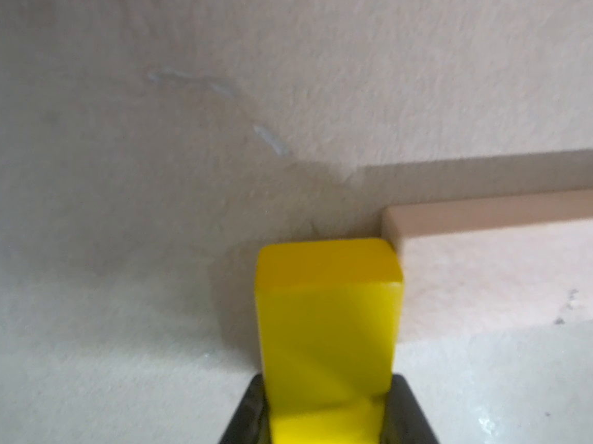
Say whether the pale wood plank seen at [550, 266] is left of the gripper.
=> Nope
